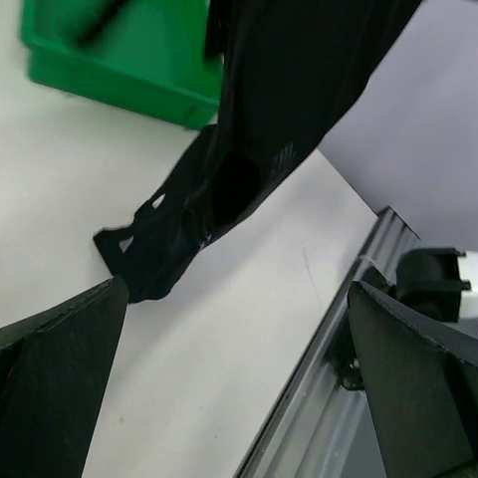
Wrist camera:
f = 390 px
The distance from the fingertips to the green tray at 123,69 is 367 mm.
